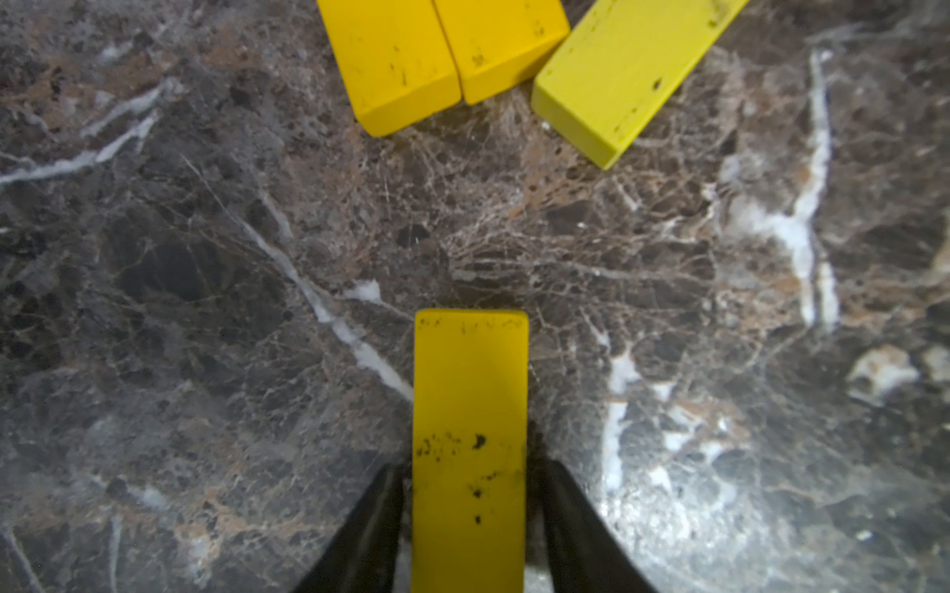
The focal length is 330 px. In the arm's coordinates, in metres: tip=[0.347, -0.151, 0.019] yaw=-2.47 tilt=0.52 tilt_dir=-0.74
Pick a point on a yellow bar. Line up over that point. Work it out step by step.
Yellow bar: at (471, 384)
Where the gripper would land: (466, 475)
Offset right in the image ≈ 0.003 m
Offset up in the image ≈ 0.026 m
Image right, in the arm's axes = (cos(yaw), sin(yaw)) = (cos(-2.47), sin(-2.47)) = (-0.783, -0.622)
Image up, in the arm's axes = (-sin(yaw), cos(yaw)) = (0.622, -0.783)
Move = offset right × image right + offset up × image up = 0.003 × (-0.783, -0.622) + 0.026 × (0.622, -0.783) = (0.014, -0.022) m
Target = tip + move = (0.347, -0.151) + (0.014, -0.022) = (0.361, -0.173) m
Distance to move = √(0.014² + (-0.022)²) = 0.026 m
Lined up to begin with (within 0.02 m)? 0.026 ≥ 0.02, so no
